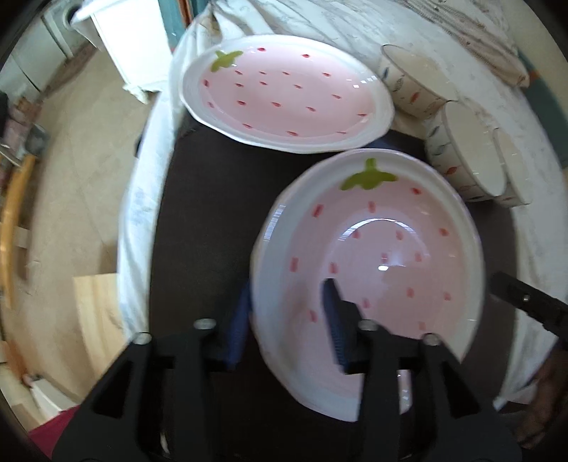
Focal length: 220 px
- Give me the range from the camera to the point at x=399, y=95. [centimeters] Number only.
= 18.7
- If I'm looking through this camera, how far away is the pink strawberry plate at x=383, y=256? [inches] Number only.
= 6.0
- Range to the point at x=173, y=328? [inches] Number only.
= 5.3
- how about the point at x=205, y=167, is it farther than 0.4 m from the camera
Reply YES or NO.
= NO
